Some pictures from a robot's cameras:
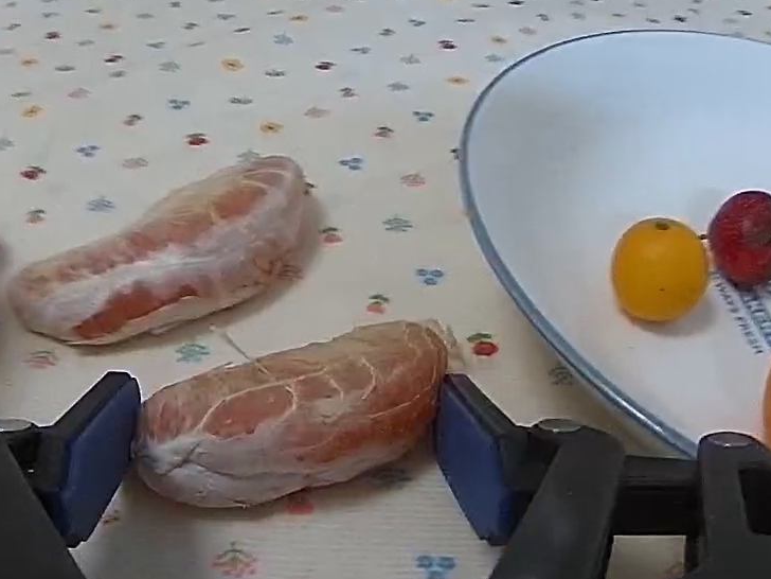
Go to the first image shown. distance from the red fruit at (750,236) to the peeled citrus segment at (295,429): 137mm
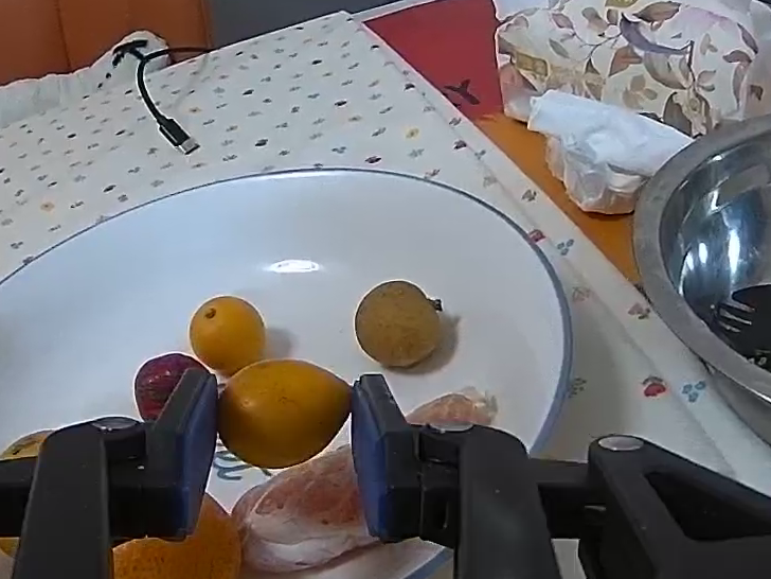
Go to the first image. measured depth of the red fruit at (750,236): 184mm
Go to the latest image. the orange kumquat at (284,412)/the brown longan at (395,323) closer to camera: The orange kumquat
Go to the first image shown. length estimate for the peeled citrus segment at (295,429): 56mm
